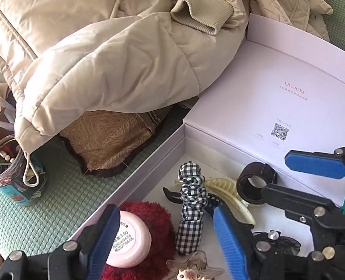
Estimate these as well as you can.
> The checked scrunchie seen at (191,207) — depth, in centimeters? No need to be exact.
19cm
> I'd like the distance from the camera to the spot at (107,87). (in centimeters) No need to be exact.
17cm
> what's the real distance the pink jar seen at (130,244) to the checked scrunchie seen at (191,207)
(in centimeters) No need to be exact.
7cm
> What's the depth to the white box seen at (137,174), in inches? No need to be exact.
8in
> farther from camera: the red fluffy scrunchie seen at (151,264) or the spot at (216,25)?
the spot at (216,25)
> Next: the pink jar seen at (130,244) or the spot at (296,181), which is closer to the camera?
the pink jar seen at (130,244)
